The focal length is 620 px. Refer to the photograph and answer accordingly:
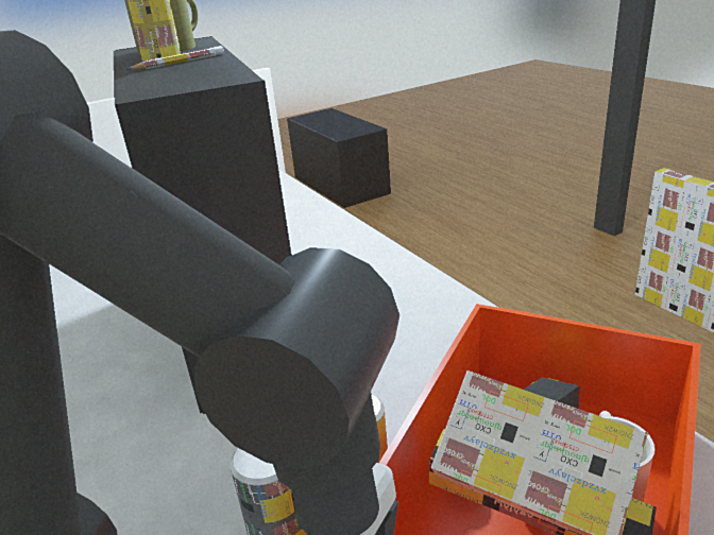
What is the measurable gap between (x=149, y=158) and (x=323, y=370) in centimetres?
48.1

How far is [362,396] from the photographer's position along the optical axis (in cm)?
30.8

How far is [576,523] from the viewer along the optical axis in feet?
1.693

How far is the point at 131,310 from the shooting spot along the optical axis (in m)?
0.307

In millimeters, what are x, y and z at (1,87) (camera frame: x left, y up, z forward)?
(166, 84, 289)

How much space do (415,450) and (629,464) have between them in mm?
215

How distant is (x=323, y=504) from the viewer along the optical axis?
1.130 feet

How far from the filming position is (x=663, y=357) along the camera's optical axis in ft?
2.368

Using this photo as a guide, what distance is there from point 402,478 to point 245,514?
0.161 meters

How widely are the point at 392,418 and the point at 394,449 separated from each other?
0.701 feet

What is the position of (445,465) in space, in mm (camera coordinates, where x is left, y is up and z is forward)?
(-80, -180, 558)

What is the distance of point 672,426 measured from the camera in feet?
2.466

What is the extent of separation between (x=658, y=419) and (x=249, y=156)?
0.589m

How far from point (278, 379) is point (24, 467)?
0.238 metres

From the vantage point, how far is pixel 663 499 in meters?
0.660

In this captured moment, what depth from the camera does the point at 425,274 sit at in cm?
113.7

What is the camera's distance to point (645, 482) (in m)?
0.608

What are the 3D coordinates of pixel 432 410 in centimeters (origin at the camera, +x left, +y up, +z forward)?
(-8.5, -16.0, 68.9)
